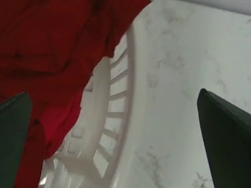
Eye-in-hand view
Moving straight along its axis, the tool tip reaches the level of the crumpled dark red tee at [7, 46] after 6.8 inches.
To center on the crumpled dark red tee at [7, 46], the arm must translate left.
